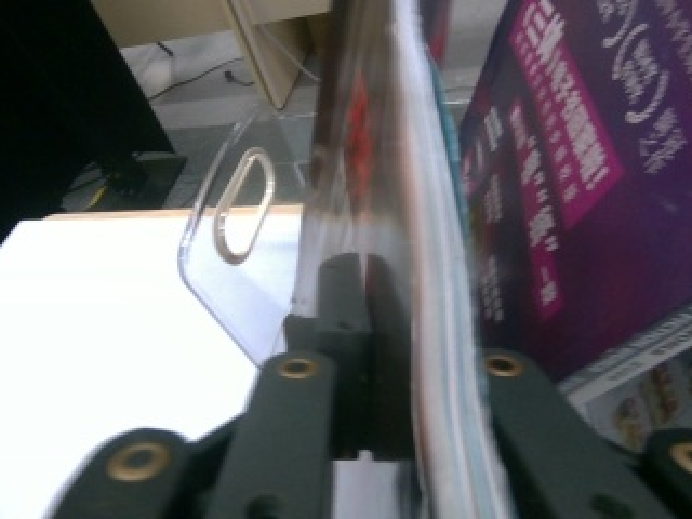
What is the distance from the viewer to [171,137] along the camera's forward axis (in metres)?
1.789

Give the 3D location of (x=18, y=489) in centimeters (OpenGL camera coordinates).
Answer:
(-23.8, -16.7, -33.0)

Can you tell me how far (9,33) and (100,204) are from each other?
1.861 ft

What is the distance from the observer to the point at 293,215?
0.433 metres

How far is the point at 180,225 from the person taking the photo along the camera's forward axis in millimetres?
469

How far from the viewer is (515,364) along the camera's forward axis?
0.074 m

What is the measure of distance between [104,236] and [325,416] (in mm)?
499

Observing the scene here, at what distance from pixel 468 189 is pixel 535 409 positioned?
197 mm

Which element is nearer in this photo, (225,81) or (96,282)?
(96,282)

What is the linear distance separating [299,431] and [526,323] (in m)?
0.105

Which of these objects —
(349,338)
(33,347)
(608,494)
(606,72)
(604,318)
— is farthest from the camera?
(33,347)

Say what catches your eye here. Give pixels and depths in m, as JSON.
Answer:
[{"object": "purple book", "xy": [608, 174], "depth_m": 0.119}]

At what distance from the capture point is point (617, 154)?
0.117 meters

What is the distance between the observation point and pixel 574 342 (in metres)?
0.118

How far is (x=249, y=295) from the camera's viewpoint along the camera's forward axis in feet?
0.940

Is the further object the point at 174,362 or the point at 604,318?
the point at 174,362

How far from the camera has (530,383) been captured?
0.226ft

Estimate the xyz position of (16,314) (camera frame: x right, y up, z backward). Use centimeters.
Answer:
(-32.3, -5.4, -44.6)
